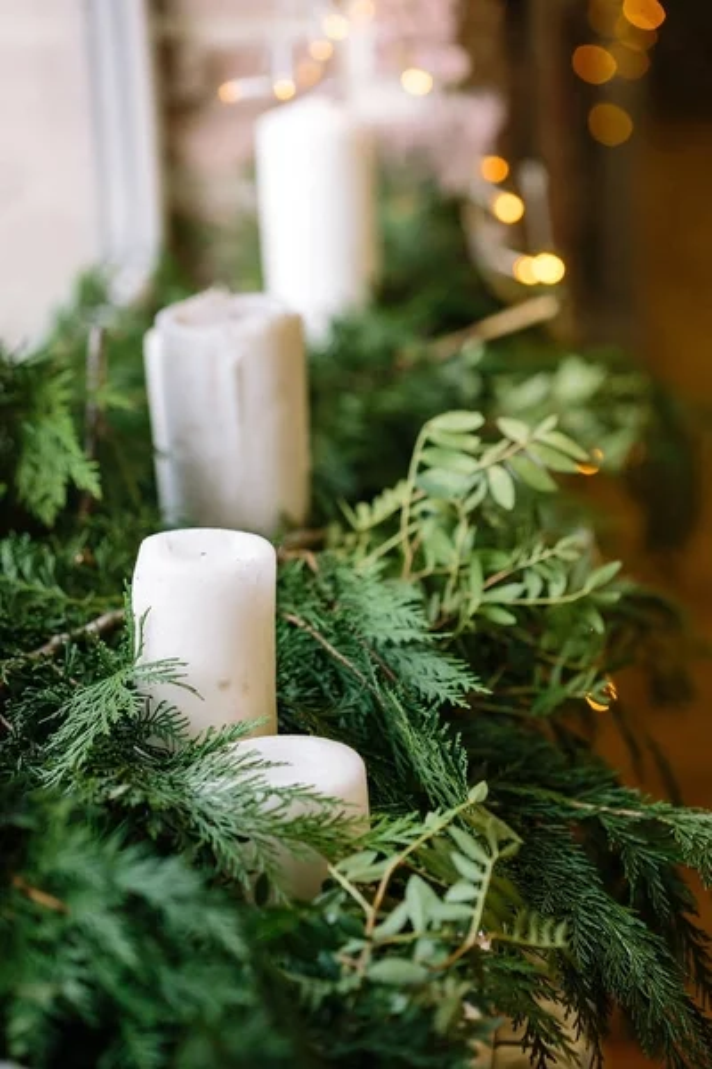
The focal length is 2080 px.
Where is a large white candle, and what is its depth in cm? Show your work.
Position in the image: (317, 209)
Edge pixels: (308, 97), (324, 335)
Size in the image = sqrt((324 - 308)**2 + (335 - 97)**2) = 239 px
Physical size ~ 16.1 cm
Depth = focal length * physical size / size in the image = 2080 * 16.1 / 239 = 140.1 cm
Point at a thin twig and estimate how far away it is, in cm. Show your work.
Position in the image: (93, 403)
Edge pixels: (84, 519), (98, 325)
Size in the image = sqrt((98 - 84)**2 + (519 - 325)**2) = 195 px
Physical size ~ 10.6 cm
Depth = focal length * physical size / size in the image = 2080 * 10.6 / 195 = 113.1 cm
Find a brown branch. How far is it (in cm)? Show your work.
Position in the image: (490, 328)
Edge pixels: (397, 364), (558, 301)
Size in the image = sqrt((558 - 397)**2 + (364 - 301)**2) = 173 px
Physical size ~ 12.1 cm
Depth = focal length * physical size / size in the image = 2080 * 12.1 / 173 = 145.5 cm
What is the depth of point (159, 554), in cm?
92.0
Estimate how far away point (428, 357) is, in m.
1.38
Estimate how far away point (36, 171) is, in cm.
156.3
